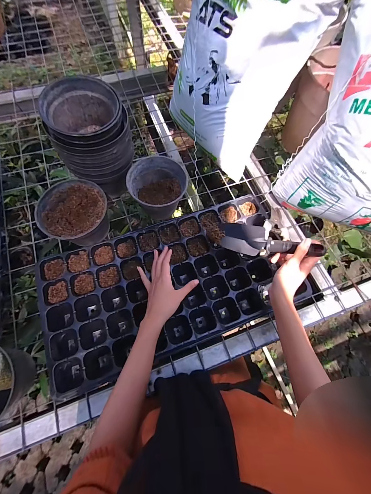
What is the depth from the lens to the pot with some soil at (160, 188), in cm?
48.6
